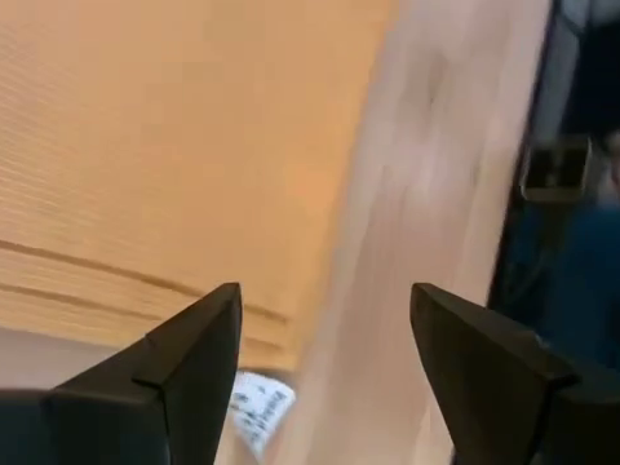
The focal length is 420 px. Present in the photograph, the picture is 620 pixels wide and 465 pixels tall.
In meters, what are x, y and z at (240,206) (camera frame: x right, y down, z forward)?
(-0.033, -0.012, 0.197)

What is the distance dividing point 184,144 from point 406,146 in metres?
0.14

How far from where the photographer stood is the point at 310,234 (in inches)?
8.74

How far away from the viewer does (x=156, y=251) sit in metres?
0.17

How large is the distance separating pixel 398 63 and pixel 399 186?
74 millimetres

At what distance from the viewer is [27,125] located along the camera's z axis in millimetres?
144

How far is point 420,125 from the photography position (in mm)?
271

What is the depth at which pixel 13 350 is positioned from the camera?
0.474 ft

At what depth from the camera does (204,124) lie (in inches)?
7.25

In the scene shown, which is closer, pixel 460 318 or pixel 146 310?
pixel 460 318

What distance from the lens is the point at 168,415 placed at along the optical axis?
0.198ft

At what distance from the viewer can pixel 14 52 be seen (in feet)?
0.46

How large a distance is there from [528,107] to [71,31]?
0.33 m

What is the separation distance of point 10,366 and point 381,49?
24.0 cm

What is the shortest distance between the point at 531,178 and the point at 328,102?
0.19 metres

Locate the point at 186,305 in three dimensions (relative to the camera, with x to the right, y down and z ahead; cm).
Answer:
(-5.5, 3.2, 18.2)

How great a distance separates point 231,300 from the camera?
0.10m

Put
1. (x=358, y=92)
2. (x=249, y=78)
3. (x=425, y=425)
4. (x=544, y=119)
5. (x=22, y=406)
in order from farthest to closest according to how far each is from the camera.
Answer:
(x=544, y=119) → (x=425, y=425) → (x=358, y=92) → (x=249, y=78) → (x=22, y=406)

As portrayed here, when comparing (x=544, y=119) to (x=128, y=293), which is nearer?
(x=128, y=293)

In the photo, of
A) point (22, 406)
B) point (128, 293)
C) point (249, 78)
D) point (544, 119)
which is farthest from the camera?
point (544, 119)

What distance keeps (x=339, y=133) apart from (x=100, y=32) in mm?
124

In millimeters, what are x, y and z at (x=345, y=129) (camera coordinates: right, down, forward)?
(19, -57, 233)

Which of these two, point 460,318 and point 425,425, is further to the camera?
point 425,425
